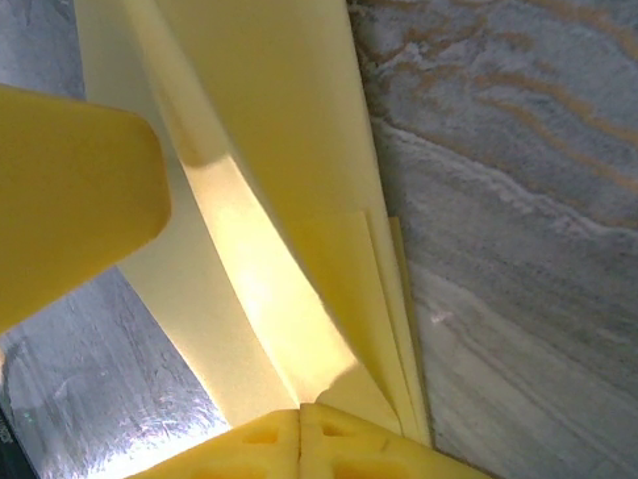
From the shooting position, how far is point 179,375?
135 mm

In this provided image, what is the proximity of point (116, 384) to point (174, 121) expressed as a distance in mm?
108

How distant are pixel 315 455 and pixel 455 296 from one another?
3.0 centimetres

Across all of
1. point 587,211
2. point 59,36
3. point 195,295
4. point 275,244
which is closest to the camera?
point 587,211

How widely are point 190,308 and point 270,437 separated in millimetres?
47

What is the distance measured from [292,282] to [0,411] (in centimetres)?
37.9

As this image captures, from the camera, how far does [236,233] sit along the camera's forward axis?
0.096m

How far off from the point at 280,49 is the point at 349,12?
0.012 m

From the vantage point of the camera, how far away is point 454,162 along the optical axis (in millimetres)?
66

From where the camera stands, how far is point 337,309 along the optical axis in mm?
82

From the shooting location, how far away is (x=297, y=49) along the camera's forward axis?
0.077 meters

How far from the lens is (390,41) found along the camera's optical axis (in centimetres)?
7.0

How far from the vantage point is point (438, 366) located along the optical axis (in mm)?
74

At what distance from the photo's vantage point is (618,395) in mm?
57

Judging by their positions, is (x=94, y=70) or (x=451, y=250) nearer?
(x=451, y=250)

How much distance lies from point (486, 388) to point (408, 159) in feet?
0.106

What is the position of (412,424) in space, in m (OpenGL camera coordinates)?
(0.014, -0.028, -0.077)

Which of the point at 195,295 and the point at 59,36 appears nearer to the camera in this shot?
the point at 195,295

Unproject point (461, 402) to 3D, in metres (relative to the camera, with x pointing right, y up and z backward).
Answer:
(0.020, -0.023, -0.072)

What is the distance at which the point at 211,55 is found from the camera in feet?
0.297

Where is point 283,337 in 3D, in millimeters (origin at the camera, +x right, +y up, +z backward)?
(-6, -18, -93)

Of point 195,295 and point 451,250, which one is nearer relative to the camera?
point 451,250

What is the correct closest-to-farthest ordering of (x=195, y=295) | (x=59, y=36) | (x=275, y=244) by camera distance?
(x=275, y=244) < (x=195, y=295) < (x=59, y=36)
